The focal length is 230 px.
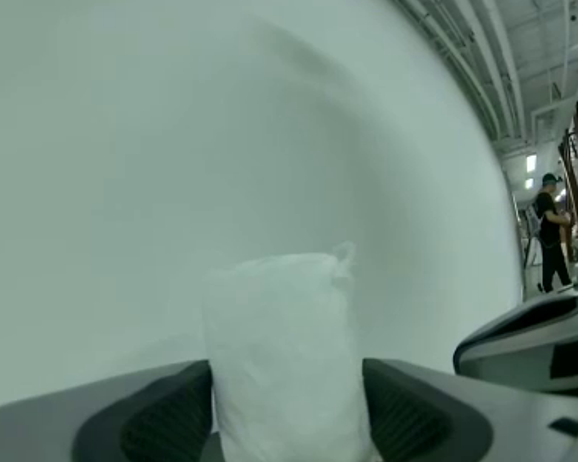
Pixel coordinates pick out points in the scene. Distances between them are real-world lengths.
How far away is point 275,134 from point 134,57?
0.141 metres

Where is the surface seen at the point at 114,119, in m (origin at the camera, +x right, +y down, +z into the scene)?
(-0.120, -0.080, 0.133)

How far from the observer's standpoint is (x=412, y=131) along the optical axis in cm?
44.9

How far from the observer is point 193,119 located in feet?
0.556

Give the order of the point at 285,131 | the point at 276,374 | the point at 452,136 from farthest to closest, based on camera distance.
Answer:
1. the point at 452,136
2. the point at 285,131
3. the point at 276,374

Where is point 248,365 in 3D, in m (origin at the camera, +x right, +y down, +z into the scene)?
(-0.014, 0.048, 0.074)

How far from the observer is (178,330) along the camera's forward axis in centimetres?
13.0

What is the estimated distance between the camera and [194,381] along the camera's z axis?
6.7 centimetres

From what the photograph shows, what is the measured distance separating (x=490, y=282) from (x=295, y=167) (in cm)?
90.5

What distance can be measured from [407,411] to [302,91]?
301 millimetres

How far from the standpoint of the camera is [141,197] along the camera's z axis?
0.136m

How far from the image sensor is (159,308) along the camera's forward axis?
127 mm

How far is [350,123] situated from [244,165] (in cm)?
18.9

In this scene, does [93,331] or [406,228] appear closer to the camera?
[93,331]

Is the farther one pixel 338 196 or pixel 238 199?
pixel 338 196

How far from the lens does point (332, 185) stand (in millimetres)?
245

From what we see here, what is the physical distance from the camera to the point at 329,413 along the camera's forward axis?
67mm

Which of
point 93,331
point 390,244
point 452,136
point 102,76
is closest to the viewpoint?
point 93,331

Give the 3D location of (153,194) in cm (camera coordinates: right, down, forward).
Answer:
(-8.9, -2.5, 14.1)

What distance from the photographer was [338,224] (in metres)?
0.237

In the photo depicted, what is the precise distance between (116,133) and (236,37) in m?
0.180

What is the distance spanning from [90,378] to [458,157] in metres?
0.968

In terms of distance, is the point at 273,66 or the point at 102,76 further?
the point at 273,66
